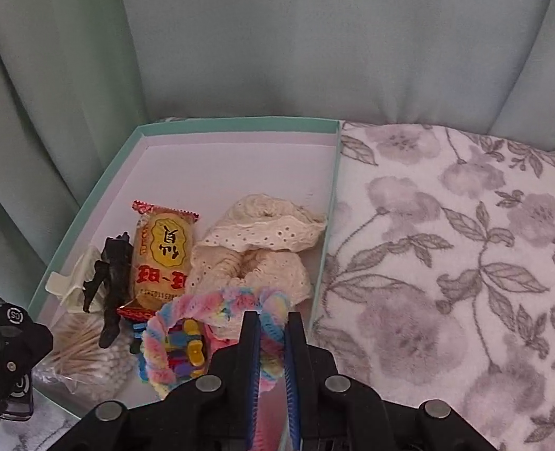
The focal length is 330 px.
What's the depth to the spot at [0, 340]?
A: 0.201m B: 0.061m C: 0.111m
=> C
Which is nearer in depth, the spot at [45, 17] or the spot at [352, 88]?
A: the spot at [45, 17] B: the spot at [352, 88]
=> A
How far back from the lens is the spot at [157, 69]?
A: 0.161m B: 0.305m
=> B
